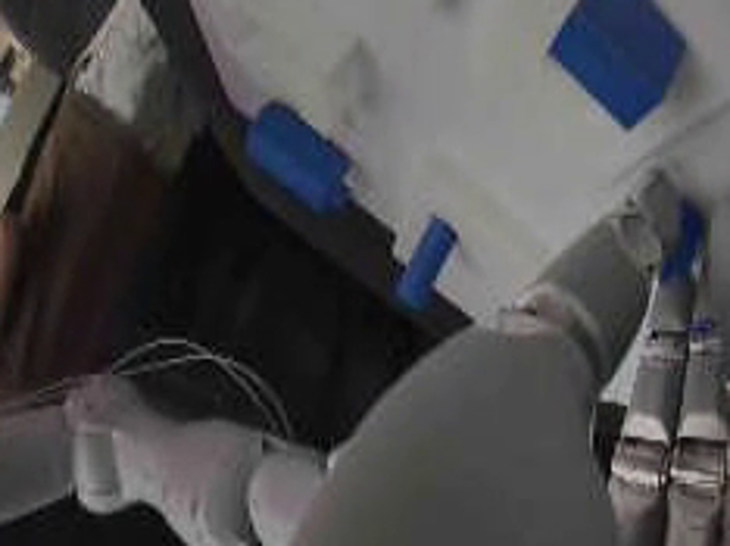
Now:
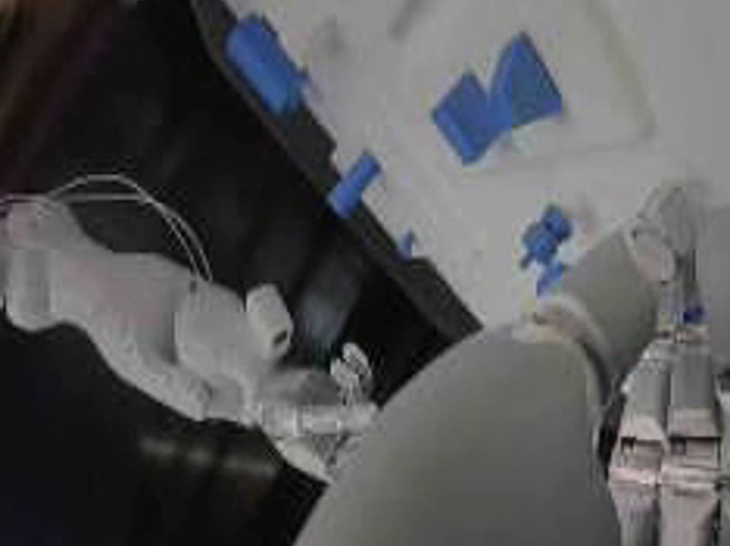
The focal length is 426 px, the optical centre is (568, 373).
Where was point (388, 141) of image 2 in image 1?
[462, 193]
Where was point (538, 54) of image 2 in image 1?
out of view
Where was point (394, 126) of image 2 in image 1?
[468, 167]
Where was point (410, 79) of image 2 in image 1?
[484, 68]
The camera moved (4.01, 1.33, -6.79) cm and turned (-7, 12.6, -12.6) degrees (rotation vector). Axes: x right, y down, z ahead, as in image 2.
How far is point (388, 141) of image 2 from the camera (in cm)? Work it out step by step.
Match in image 1: (462, 193)
Lens distortion: too large to triangulate
Depth: about 21.6 cm
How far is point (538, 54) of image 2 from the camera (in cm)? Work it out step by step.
Match in image 1: out of view, so can't triangulate
Depth: about 10.4 cm
